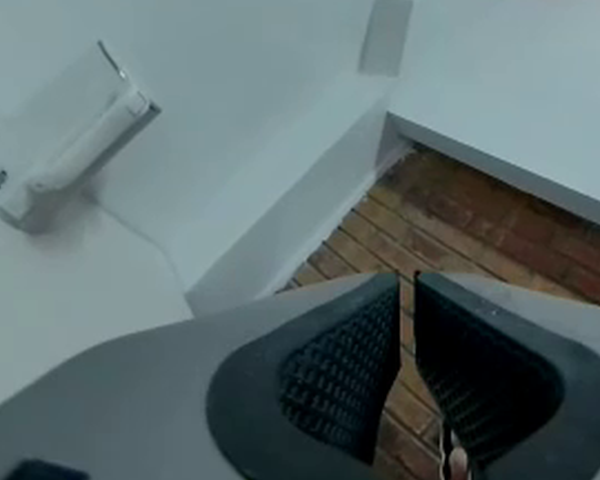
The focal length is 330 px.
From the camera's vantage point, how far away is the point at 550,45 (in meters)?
0.584

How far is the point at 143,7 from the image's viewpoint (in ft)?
1.593

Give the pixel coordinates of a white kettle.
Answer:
[63,136]

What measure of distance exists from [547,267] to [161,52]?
84.1 cm

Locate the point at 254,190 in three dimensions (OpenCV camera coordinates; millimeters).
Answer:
(-103, -107, 772)

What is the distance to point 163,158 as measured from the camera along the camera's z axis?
68.5 cm

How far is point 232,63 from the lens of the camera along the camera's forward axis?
63.3 centimetres

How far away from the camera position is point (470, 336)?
87 mm

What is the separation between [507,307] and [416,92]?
0.785 m

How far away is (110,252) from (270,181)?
1.135ft

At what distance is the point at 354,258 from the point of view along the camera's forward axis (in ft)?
2.607

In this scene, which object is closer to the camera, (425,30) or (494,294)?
(494,294)

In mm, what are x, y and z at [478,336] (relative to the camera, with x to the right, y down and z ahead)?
(44, 28, 83)

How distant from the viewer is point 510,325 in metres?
0.076

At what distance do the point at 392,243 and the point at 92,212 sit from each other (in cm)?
60.5

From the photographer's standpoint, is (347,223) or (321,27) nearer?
(321,27)

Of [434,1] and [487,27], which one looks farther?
[487,27]

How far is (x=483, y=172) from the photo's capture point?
0.709 meters
